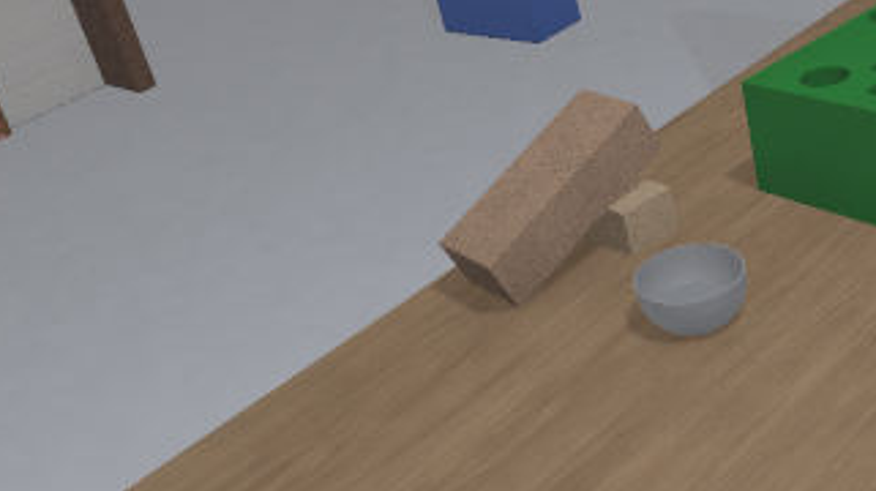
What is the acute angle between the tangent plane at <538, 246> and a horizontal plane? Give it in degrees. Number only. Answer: 90
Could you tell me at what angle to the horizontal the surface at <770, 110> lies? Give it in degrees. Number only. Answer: 90
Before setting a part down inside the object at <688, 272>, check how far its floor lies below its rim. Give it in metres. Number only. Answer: 0.023
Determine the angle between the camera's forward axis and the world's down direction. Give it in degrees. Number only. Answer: 63
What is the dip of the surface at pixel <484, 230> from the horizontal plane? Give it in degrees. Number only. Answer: 21
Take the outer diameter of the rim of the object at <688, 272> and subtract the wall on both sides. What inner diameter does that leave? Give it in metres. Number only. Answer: 0.062
